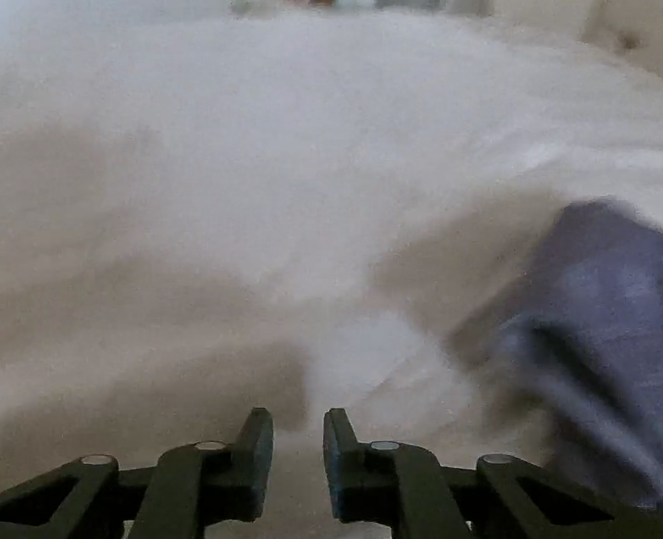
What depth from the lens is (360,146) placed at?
34.7 cm

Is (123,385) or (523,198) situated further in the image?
(523,198)

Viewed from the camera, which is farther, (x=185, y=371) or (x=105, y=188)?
(x=105, y=188)

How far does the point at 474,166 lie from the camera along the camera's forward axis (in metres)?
0.368

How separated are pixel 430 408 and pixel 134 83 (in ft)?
1.031

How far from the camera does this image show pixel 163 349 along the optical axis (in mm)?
178

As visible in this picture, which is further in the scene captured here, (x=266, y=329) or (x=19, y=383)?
(x=266, y=329)

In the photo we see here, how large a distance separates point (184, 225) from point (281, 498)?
0.474 feet

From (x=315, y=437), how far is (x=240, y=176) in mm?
165

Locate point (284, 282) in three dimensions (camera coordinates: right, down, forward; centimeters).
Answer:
(-2.0, 0.5, 22.2)

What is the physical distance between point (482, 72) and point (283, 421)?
55.7cm

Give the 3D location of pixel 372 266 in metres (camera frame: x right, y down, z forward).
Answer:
(0.019, -0.002, 0.246)

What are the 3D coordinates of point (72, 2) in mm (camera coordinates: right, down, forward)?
(-531, -575, 889)

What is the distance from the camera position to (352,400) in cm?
18.2

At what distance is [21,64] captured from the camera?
34.5 centimetres

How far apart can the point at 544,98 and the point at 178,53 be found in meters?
0.426

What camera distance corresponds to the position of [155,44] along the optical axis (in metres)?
0.430

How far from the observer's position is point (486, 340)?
0.730 feet

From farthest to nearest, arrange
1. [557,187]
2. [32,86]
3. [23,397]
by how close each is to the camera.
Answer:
[557,187]
[32,86]
[23,397]

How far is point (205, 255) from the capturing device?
0.224m

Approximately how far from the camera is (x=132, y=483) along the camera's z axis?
3.30 inches

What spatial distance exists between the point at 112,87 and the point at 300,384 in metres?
0.280

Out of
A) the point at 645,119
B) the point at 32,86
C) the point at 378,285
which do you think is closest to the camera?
the point at 378,285
